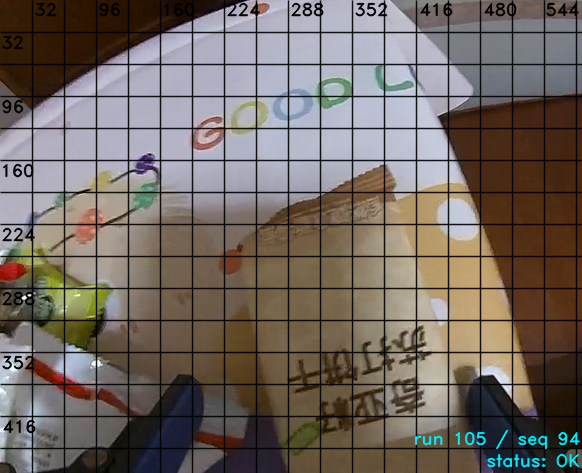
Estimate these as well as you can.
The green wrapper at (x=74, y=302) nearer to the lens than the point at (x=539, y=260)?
Yes
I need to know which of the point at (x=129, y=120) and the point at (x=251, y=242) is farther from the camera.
The point at (x=129, y=120)
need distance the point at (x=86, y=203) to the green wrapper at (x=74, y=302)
Around 0.064 metres
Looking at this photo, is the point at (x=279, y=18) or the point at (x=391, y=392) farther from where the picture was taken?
The point at (x=279, y=18)
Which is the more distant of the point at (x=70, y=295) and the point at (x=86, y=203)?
The point at (x=86, y=203)
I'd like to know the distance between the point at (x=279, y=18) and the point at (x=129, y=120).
Around 0.110 metres
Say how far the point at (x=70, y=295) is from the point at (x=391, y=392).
Around 0.143 metres
